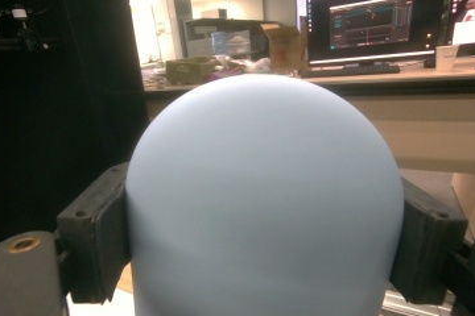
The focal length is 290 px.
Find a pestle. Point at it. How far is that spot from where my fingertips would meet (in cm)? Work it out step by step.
Where the fingertips would meet: at (242, 174), depth ≈ 11.2 cm
Pestle: at (264, 198), depth ≈ 6.7 cm
Ahead = object depth − fingertip depth = 6.7 − 11.2 = -4.5 cm
Right of the fingertips ≈ 0.2 cm
Down from the fingertips ≈ 0.3 cm
Distance = √(ahead² + right² + down²) = √((-4.5)² + 0.2² + 0.3²) = 4.5 cm
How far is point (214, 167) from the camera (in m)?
0.069
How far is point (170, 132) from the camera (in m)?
0.074
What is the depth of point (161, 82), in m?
1.813
